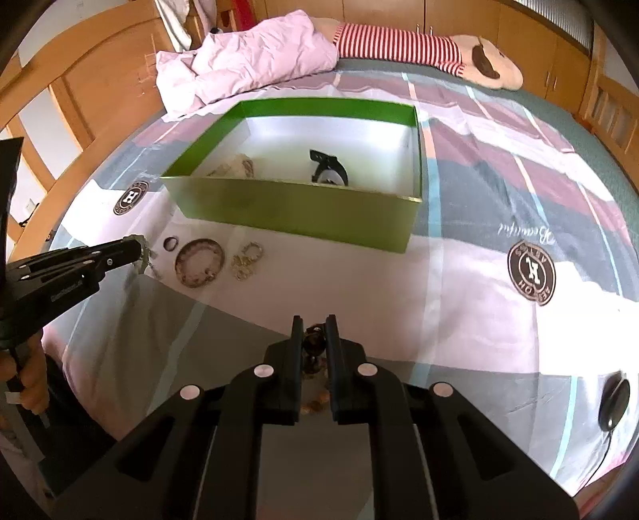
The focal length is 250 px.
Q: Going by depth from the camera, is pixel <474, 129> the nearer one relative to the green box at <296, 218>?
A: no
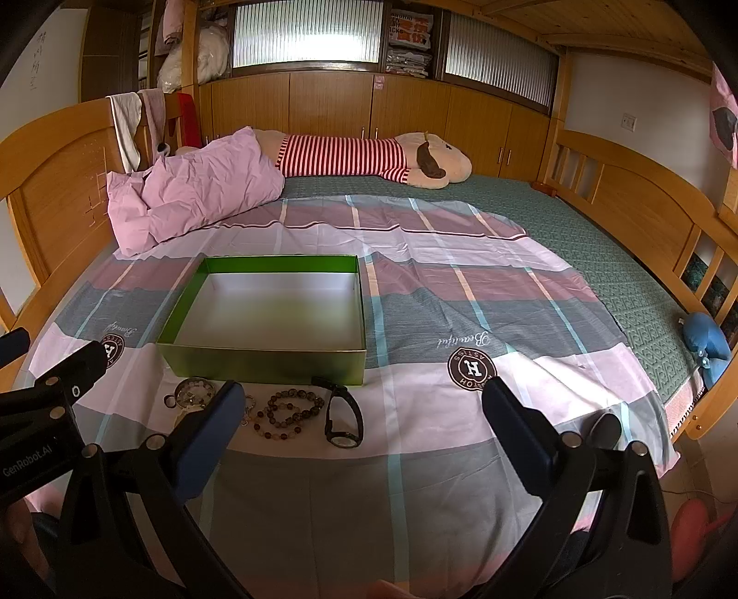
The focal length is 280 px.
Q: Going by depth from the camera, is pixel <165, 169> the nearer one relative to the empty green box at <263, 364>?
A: no
